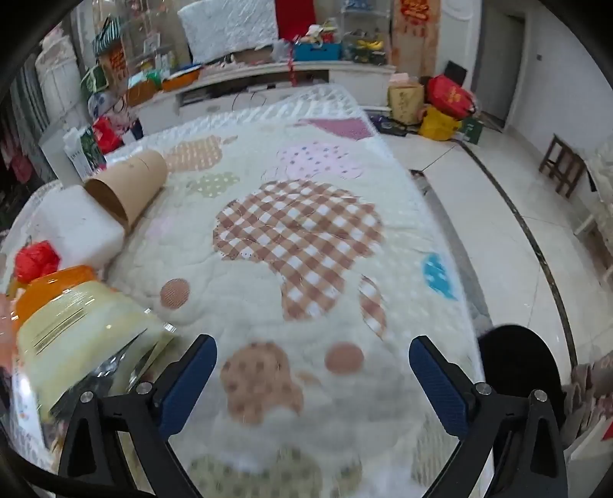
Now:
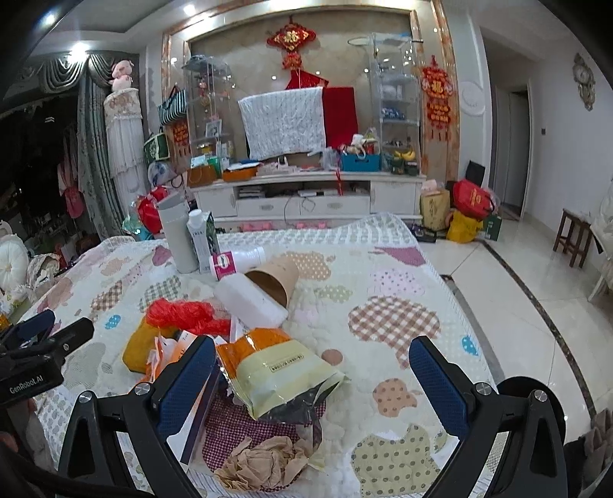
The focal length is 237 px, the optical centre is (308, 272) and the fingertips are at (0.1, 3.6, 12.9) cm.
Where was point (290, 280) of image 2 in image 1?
[136, 180]
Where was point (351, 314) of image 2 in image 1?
[221, 214]
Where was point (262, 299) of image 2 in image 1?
[82, 219]
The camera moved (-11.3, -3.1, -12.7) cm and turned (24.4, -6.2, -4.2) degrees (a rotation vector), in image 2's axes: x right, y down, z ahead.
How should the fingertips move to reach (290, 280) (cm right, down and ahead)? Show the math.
Same point in image 1: (136, 180)
Lens distortion: too large to triangulate
Depth by eye ≈ 33.1 cm
Right of the camera = (x - centre x) * depth / focal length = (290 - 308) * 33.1 / 237 = -2.5 cm
Down from the camera = (y - centre y) * depth / focal length = (280 - 272) * 33.1 / 237 = 1.1 cm
Offset = (right, down, depth) - fingertips = (-2.5, 1.1, 33.1) - (0.1, 3.6, 12.9) = (-2.6, -2.5, 20.2) cm
Between the fingers? no
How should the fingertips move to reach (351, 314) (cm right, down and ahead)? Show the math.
Same point in image 1: (221, 214)
Lens distortion: small
Corrected for the turn = (221, 214) rotated by (-24.4, 6.2, 4.2) degrees = (251, 312)
Shift in x = 251 - 351 = -100 px
Pixels from centre = 251 - 308 = -57 px
Depth = (focal length * move right - pixels from centre * move ahead) / shift = (237 * (-11.3) - (-57) * (-12.7)) / (-100) = (-2678.1 - 723.9) / (-100) = -3402 / (-100) = 34.0 cm
Right of the camera ≈ 6.3 cm
Down from the camera ≈ 6.2 cm
Offset = (right, down, depth) - fingertips = (6.3, 6.2, 34.0) - (0.1, 3.6, 12.9) = (6.2, 2.6, 21.1) cm
Between the fingers? no
